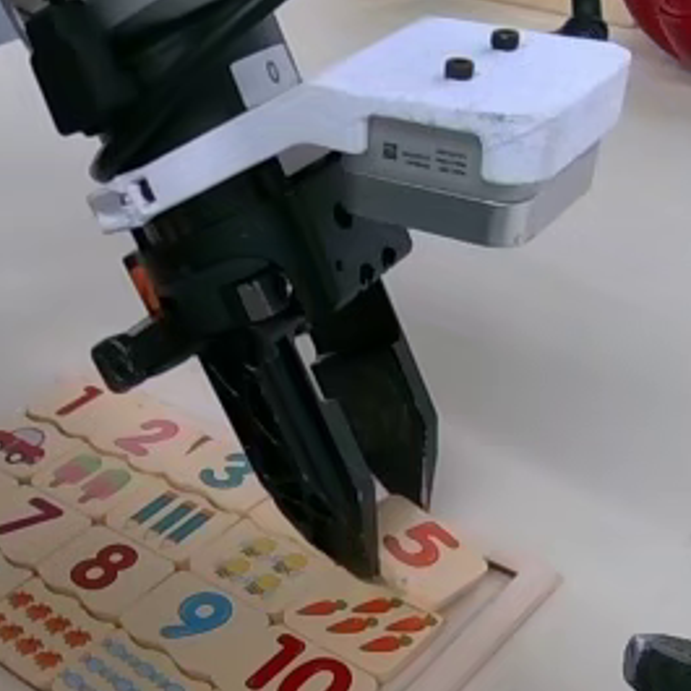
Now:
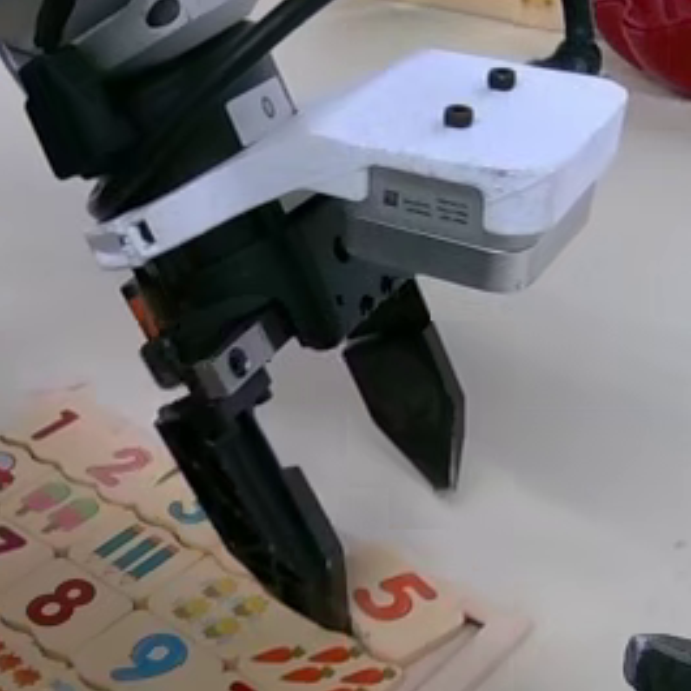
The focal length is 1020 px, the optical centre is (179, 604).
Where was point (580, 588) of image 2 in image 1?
[601, 564]
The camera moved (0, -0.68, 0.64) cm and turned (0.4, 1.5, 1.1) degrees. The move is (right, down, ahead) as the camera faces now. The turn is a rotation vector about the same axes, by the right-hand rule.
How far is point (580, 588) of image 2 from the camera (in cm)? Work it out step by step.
Same point in image 1: (601, 564)
Lens distortion: small
Corrected for the turn = (601, 564) rotated by (-0.4, -1.5, -1.1) degrees = (569, 564)
Shift in y = 564 - 588 = -24 px
Pixels from centre = 564 - 604 = -40 px
Depth = (focal length * move down - pixels from centre * move ahead) / shift = (1020 * (-0.68) - (-40) * 0.64) / (-24) = (-693.6 - (-25.6)) / (-24) = -668 / (-24) = 27.8 cm
